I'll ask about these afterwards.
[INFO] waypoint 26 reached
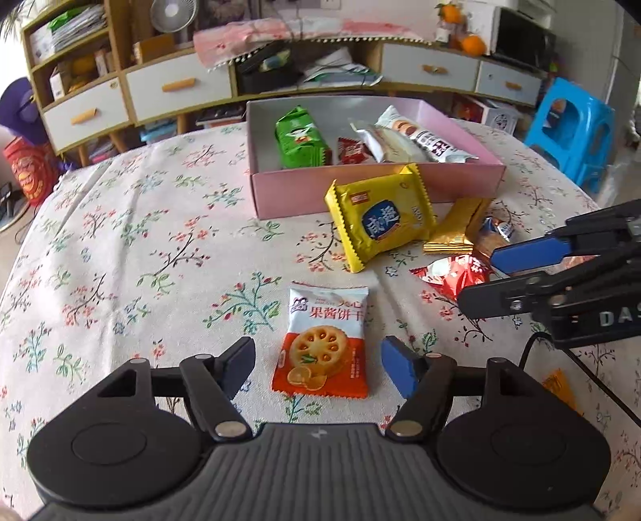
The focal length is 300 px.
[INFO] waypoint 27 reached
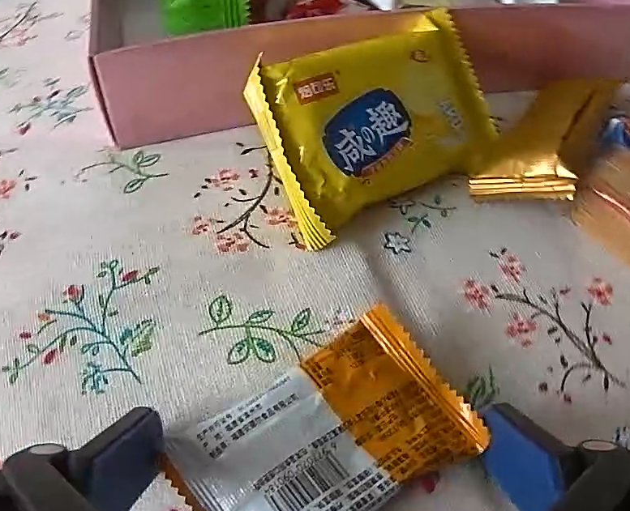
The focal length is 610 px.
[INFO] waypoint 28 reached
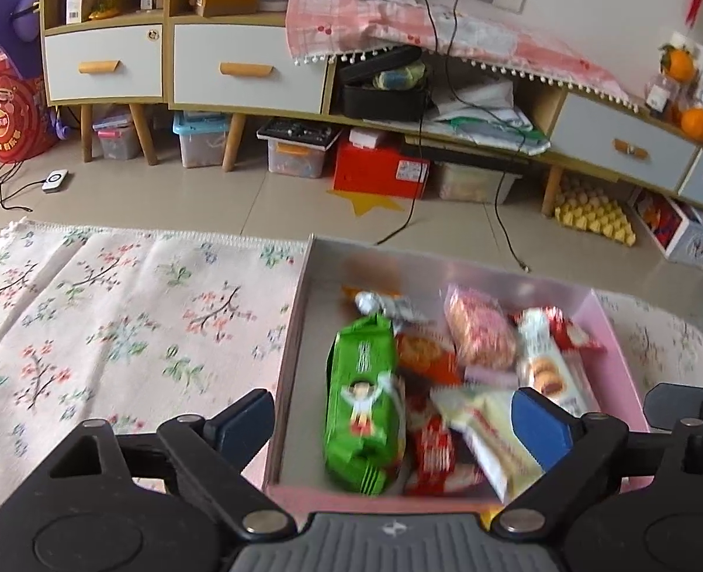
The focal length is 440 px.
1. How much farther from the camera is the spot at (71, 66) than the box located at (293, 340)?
0.553 metres
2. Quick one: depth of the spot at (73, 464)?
0.074 metres
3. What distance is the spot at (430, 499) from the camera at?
0.212 metres
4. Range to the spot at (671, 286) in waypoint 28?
1.022 metres
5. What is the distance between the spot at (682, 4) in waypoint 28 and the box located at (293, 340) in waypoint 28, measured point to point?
1.475 metres
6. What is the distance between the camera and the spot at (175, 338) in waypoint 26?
0.174 metres
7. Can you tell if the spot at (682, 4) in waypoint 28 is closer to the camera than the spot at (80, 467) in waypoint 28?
nope
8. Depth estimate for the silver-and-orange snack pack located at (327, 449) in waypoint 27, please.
0.138 metres
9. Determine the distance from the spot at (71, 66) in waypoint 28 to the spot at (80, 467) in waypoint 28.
1.154 metres
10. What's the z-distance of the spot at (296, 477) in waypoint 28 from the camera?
0.230 metres
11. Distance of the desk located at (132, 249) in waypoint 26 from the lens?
0.224 metres
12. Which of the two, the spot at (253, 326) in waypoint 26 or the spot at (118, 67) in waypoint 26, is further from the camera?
the spot at (118, 67) in waypoint 26
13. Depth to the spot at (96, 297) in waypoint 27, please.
0.185 metres
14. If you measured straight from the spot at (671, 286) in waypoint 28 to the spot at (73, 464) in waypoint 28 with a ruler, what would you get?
1.371 metres
